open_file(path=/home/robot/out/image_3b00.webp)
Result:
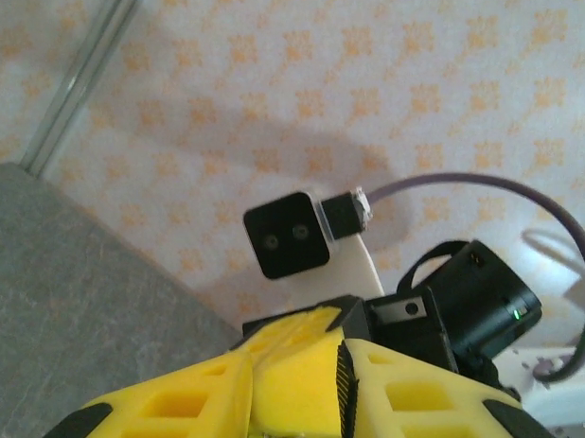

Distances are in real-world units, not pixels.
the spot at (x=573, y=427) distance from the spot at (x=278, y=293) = 49.8 cm
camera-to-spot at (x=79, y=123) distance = 67.9 cm
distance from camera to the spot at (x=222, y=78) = 63.4 cm
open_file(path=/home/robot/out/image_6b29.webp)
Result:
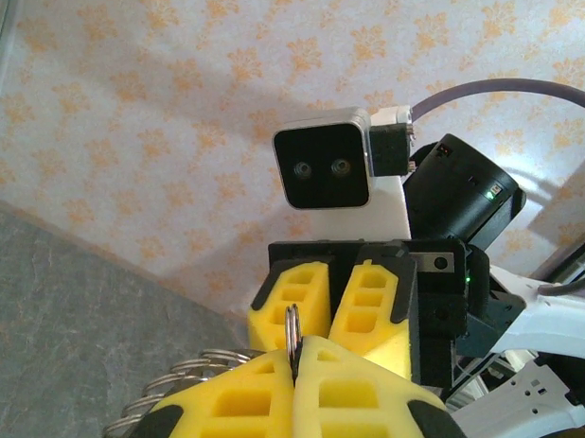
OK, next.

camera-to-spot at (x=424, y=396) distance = 6.4 cm
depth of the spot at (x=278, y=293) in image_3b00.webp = 73.0 cm
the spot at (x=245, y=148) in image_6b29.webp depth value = 62.2 cm
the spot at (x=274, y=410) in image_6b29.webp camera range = 6.4 cm
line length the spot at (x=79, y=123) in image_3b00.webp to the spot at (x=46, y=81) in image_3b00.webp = 9.2 cm
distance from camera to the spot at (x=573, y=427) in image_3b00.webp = 30.4 cm
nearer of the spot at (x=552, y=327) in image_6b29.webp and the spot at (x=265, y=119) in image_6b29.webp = the spot at (x=552, y=327) in image_6b29.webp
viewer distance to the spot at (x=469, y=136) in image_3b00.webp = 61.7 cm
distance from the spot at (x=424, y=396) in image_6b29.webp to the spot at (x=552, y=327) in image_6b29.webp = 31.6 cm
